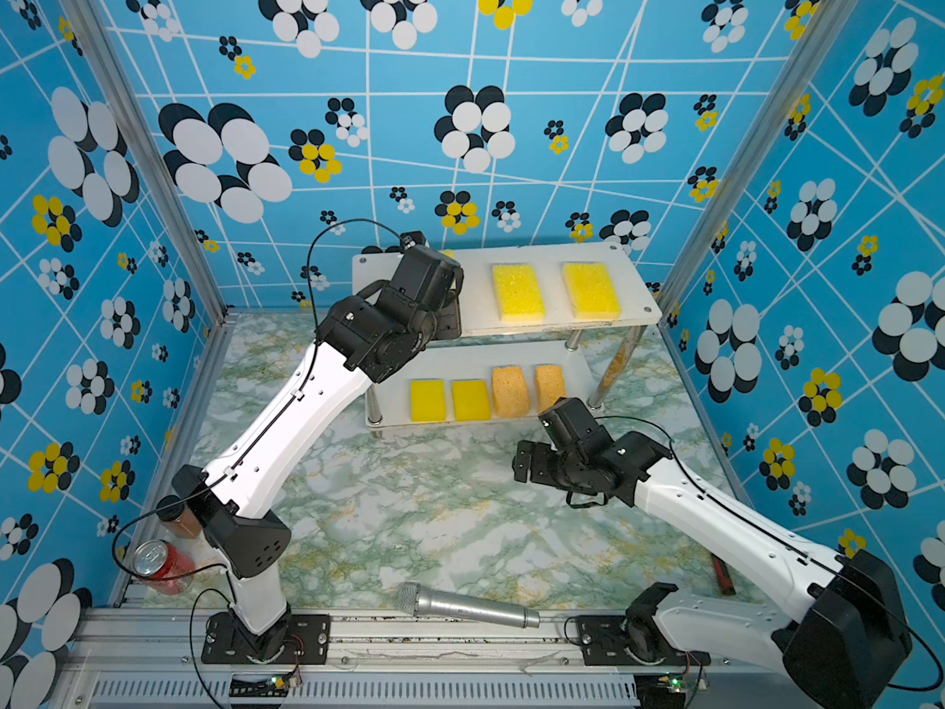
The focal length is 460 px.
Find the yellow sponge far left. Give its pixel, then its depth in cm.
(426, 397), 97.2 cm
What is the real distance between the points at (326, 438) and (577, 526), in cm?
53.1
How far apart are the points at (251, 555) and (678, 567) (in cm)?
75.7
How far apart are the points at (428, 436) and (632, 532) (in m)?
0.431
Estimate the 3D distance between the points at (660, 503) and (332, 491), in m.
0.604
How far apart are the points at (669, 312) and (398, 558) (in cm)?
94.7
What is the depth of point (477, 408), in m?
0.956
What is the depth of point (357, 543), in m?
0.855
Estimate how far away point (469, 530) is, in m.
0.871
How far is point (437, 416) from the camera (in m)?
0.951
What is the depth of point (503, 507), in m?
0.899
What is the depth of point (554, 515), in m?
0.885
